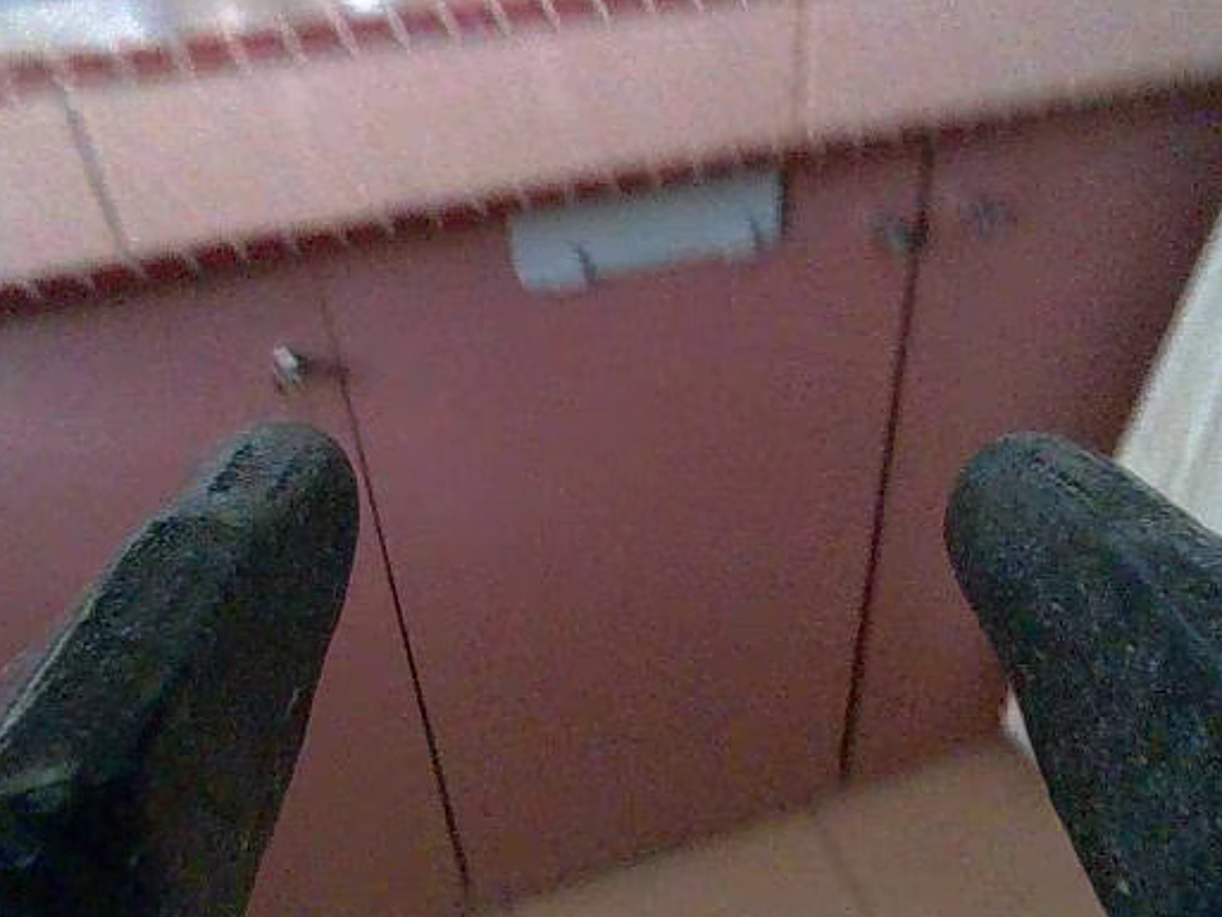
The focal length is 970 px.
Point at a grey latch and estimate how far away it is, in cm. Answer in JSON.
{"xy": [649, 229], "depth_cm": 48.1}
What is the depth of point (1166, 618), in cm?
6.9
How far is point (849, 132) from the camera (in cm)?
42.7
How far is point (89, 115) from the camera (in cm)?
33.7
